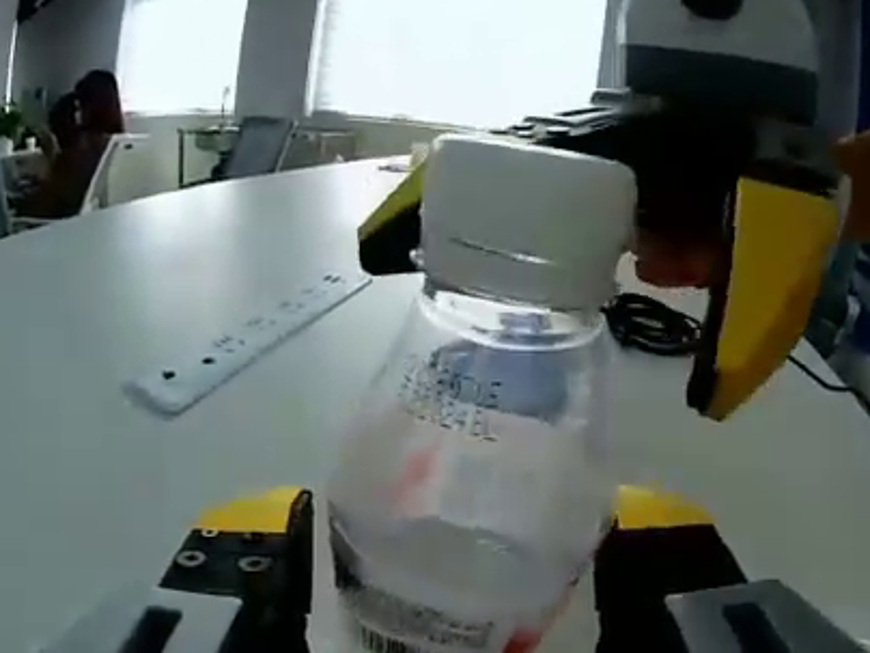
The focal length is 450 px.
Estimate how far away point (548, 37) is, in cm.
217.6
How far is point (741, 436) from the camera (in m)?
0.29
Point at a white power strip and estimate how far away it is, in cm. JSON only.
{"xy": [253, 339], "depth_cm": 33.4}
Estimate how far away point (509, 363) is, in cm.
6.1
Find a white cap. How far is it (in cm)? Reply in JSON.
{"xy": [524, 220], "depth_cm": 5.6}
